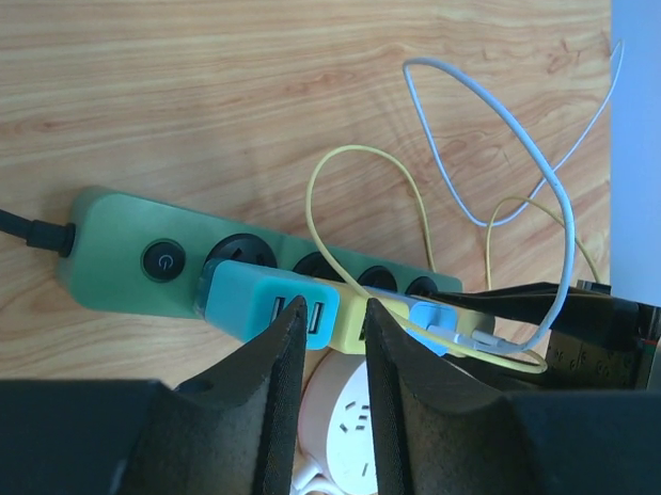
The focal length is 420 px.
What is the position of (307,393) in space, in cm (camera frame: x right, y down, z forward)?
(-1.4, 8.8, 25.0)

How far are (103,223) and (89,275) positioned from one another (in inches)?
0.76

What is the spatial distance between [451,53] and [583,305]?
21.9 cm

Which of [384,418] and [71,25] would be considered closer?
[384,418]

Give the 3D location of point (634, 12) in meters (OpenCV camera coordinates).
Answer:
(0.396, -0.307, 0.535)

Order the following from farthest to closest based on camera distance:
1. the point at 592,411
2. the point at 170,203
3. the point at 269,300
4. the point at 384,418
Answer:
1. the point at 170,203
2. the point at 269,300
3. the point at 384,418
4. the point at 592,411

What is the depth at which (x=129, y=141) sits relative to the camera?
0.592ft

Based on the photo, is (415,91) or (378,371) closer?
(378,371)

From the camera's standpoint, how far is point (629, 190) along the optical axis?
2.032 ft

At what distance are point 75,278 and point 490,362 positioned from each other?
187mm

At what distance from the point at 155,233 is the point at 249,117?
0.284 feet

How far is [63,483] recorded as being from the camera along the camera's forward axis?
29 millimetres

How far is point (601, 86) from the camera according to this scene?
1.685 feet

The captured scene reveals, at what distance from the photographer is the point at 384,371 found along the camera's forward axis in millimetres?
88

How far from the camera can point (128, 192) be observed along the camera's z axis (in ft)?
0.598

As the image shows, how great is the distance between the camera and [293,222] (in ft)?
0.785

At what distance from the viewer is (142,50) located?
0.589 ft

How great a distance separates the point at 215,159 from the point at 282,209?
4.6cm

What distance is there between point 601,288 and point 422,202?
13.0 centimetres

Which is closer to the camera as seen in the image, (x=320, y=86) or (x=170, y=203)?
(x=170, y=203)

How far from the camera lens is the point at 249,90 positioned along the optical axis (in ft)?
0.701

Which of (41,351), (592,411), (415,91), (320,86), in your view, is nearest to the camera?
(592,411)

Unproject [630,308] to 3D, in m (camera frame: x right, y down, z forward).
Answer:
(0.125, 0.026, 0.169)
